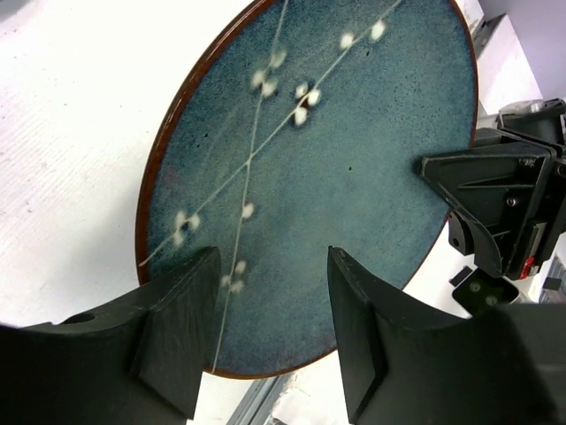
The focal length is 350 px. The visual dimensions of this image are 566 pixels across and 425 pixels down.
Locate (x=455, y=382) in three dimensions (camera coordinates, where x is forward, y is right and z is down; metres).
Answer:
(0.047, 0.023, 0.023)

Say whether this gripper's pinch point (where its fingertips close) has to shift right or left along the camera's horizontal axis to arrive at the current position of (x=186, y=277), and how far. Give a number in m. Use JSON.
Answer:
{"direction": "left", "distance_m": 0.025}

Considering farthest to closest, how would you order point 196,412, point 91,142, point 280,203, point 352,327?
point 196,412, point 91,142, point 280,203, point 352,327

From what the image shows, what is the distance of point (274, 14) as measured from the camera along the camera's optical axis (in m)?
0.114

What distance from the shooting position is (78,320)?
74 mm

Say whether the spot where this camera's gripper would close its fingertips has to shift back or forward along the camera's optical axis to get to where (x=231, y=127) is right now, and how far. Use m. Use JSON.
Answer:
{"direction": "back", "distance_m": 0.023}

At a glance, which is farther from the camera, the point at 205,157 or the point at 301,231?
the point at 301,231

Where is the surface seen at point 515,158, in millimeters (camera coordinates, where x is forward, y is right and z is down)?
(224, 151, -38)

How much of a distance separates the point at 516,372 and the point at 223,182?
0.116 m

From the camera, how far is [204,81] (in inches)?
4.32

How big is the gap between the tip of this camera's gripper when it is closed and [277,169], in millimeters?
38

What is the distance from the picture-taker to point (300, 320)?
20.5 centimetres

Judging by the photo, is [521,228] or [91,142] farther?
[91,142]

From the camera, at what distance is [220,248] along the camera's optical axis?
15.1 cm

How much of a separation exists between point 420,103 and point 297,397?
0.381 meters

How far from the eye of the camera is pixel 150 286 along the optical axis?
0.099 metres

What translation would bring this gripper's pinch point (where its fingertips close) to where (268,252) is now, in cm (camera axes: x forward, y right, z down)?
(2.4, -0.3, 0.2)

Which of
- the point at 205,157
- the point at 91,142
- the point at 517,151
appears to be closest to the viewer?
the point at 205,157

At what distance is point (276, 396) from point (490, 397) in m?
0.427

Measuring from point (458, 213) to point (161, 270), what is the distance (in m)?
0.204

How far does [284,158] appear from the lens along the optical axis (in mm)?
153

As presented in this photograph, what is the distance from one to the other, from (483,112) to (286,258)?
59.4 cm

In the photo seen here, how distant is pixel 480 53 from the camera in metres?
0.620

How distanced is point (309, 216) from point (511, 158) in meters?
0.146

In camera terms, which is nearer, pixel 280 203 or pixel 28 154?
pixel 280 203

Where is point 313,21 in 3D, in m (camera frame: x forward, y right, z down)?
(0.126, 0.010, -0.072)

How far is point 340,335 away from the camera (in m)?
0.121
